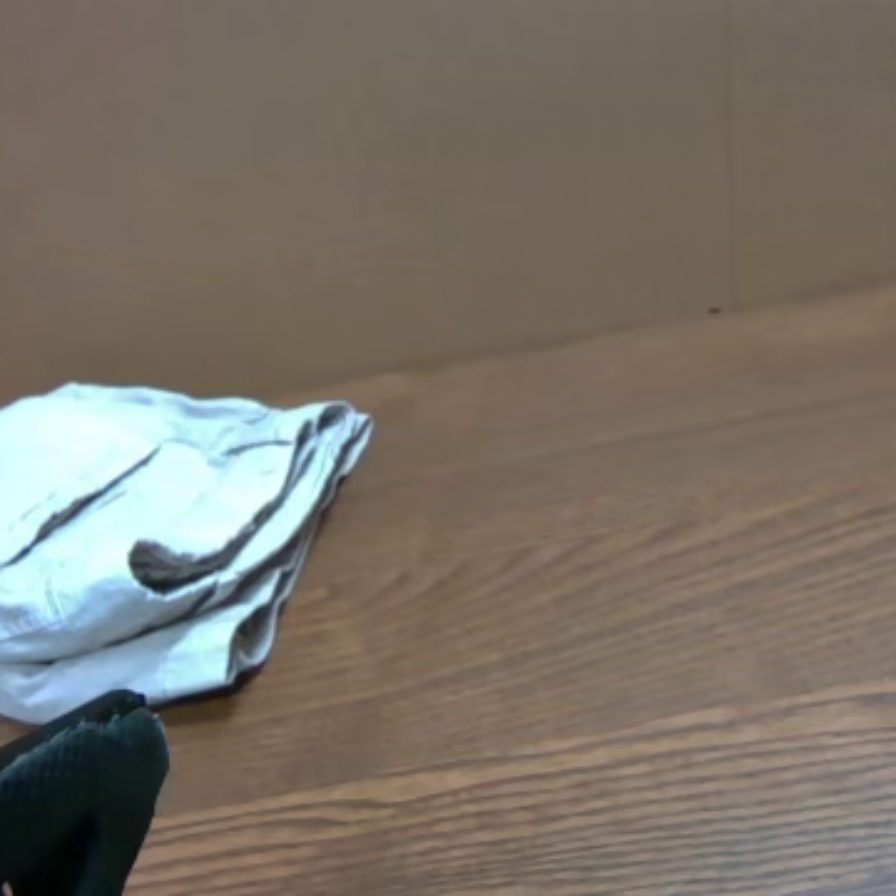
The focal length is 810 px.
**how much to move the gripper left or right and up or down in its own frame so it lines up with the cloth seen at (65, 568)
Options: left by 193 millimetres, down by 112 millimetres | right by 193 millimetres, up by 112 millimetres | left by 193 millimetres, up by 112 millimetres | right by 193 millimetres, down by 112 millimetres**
left by 193 millimetres, down by 112 millimetres

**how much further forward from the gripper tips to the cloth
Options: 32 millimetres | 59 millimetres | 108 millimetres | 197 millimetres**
197 millimetres

